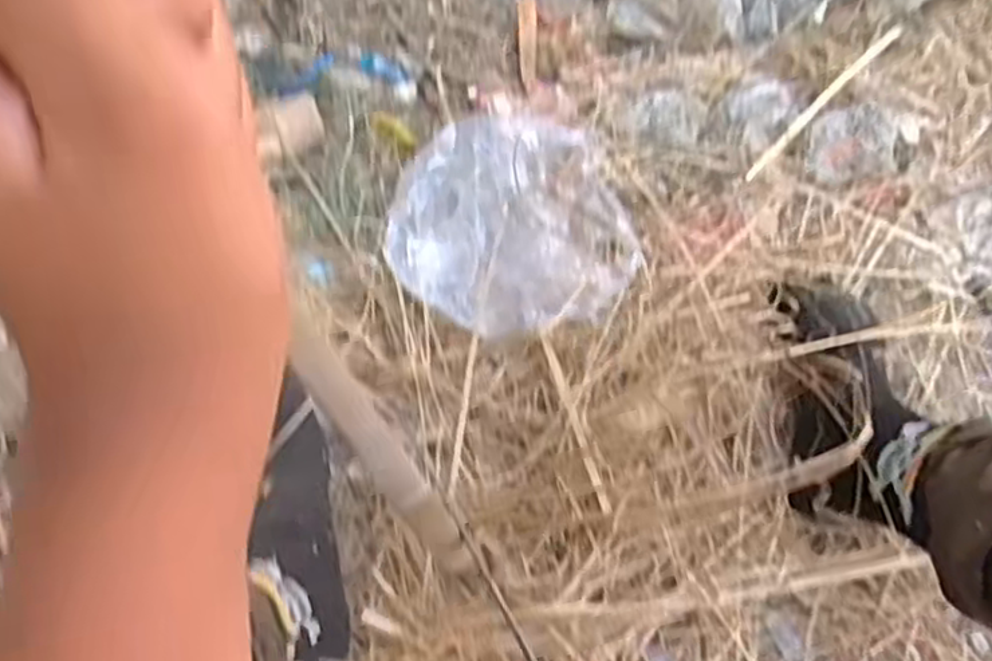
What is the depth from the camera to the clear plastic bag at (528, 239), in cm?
78.1
